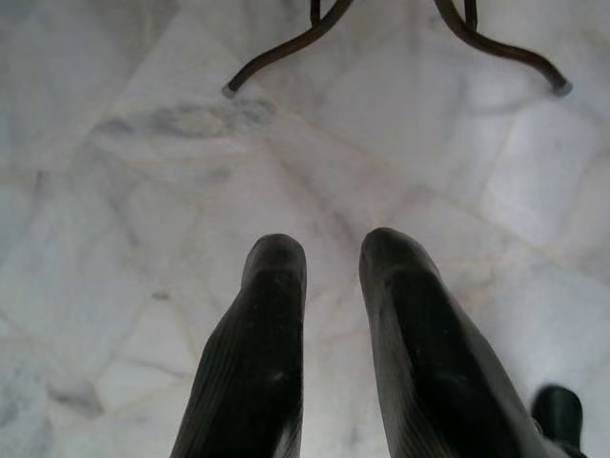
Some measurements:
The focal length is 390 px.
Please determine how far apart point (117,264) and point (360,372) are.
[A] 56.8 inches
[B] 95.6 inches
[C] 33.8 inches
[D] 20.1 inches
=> D
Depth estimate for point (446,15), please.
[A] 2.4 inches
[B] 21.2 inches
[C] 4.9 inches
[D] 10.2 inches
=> B
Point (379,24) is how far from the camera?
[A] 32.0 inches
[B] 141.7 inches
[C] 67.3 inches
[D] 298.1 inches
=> A
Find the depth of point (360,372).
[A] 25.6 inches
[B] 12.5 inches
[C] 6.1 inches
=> A
